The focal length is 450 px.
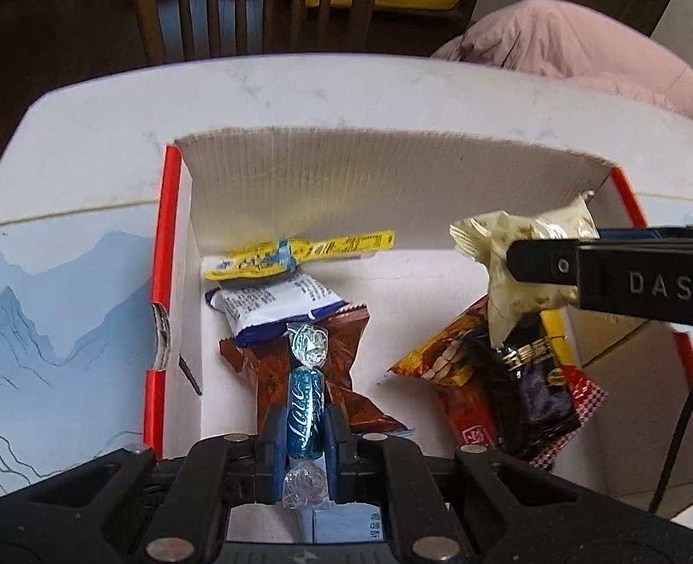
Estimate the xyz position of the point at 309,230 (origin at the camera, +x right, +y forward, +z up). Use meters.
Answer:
(-0.024, 0.296, 0.034)

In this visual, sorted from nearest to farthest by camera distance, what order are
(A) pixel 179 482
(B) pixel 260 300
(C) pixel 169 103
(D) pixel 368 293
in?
(A) pixel 179 482, (B) pixel 260 300, (D) pixel 368 293, (C) pixel 169 103

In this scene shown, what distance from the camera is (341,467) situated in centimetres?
9.9

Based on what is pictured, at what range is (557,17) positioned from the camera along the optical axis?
2.003 ft

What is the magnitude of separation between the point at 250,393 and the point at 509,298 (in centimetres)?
16.0

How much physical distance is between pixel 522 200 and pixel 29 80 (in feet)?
6.767

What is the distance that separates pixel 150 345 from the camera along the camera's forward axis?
0.888 feet

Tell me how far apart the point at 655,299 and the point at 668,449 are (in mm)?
171

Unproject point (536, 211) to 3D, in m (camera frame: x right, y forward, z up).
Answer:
(0.138, 0.306, 0.052)

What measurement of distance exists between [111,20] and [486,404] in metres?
2.360

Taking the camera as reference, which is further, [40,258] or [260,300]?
[40,258]

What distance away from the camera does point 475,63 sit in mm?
711

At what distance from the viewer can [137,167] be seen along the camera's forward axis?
340 millimetres

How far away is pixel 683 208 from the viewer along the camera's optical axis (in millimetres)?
433

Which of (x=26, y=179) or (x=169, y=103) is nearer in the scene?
(x=26, y=179)

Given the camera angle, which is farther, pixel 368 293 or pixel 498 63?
pixel 498 63

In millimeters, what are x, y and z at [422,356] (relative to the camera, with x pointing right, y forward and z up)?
(43, 248, -41)

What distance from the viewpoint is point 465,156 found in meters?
0.257

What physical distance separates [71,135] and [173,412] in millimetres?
318

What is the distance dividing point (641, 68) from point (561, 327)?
0.627 metres

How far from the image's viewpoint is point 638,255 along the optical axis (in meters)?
0.112

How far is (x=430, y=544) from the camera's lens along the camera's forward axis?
60 millimetres

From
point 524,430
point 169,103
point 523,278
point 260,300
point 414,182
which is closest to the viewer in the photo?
point 523,278
